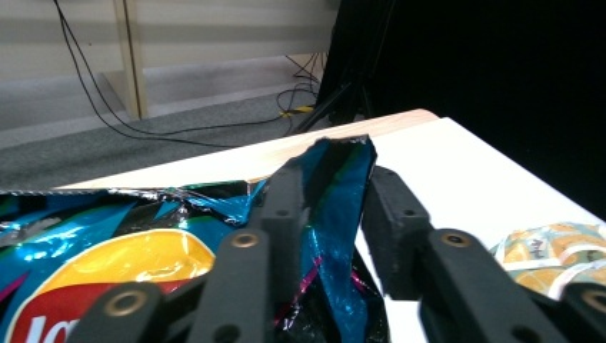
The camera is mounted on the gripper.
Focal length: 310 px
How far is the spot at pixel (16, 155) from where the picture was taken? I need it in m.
1.11
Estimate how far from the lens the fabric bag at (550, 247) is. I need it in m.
0.24
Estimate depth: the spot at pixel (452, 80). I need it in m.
1.34
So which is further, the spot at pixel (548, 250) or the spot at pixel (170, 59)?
spot at pixel (170, 59)
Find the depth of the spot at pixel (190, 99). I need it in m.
1.61
